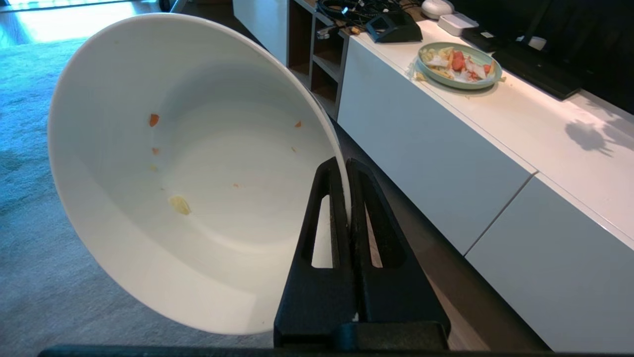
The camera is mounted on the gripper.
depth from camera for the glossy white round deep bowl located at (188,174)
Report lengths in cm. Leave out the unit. 16.9
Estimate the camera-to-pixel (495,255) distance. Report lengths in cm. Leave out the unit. 69.2
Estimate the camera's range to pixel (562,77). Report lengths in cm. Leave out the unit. 74.8
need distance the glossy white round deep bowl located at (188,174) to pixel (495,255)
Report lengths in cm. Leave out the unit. 71.3
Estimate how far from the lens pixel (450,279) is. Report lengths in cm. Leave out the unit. 86.3
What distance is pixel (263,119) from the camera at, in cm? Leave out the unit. 15.6
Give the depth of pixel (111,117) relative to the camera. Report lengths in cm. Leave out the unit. 13.9
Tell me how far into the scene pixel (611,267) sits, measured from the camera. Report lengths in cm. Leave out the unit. 50.2
